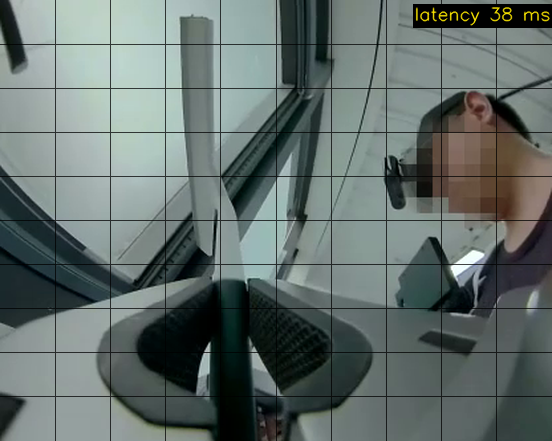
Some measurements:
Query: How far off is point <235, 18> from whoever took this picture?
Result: Around 0.3 meters
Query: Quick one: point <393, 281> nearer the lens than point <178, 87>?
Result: No
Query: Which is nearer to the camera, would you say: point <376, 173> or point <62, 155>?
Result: Point <62, 155>
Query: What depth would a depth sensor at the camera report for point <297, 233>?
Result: Around 2.4 meters
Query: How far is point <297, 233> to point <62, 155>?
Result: Around 2.3 meters
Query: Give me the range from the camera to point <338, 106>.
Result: Around 1.4 meters
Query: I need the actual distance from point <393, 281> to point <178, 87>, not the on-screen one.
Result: Around 4.0 meters
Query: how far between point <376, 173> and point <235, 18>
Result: Around 2.0 meters
